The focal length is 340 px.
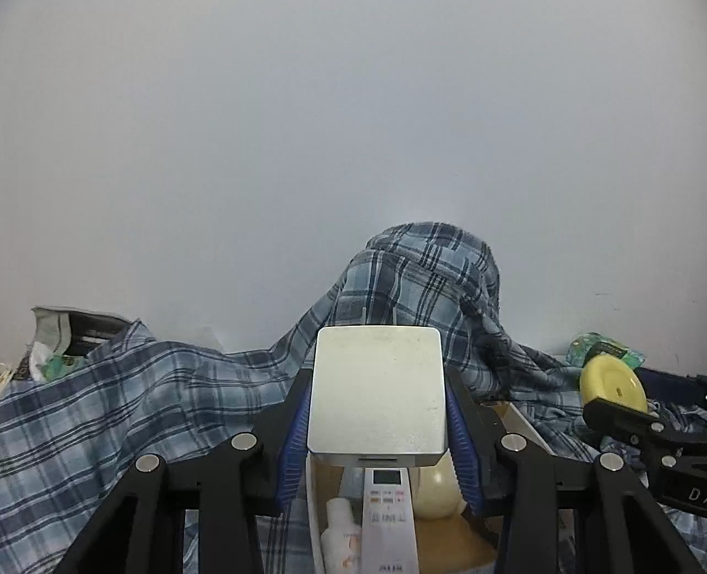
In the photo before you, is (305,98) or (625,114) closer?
(305,98)

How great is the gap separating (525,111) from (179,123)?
0.480 meters

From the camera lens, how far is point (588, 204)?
0.467 meters

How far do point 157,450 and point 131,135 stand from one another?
1.265ft

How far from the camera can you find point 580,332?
558mm

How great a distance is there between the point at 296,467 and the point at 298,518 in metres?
0.244

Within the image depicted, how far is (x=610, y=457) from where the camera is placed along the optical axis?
2.24 inches

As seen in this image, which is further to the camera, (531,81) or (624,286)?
(624,286)

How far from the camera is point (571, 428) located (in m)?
0.329

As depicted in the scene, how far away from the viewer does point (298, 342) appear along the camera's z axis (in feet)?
1.276

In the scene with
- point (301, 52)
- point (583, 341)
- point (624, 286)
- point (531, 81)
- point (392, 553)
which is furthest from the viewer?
point (624, 286)

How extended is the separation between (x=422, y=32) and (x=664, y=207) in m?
0.623

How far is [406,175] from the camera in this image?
42.3cm

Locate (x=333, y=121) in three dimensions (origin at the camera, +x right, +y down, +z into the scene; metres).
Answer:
(-0.027, -0.207, 0.388)

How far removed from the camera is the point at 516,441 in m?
0.070

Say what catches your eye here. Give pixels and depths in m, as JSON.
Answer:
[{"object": "white remote", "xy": [387, 535], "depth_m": 0.205}, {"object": "open cardboard box", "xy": [317, 529], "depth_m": 0.220}, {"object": "blue plaid cloth", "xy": [120, 414], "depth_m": 0.276}, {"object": "silver-grey square box", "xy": [378, 392], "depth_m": 0.108}]

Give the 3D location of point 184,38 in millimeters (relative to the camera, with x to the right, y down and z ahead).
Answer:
(-230, -325, 315)

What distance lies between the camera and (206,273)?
43.0 centimetres
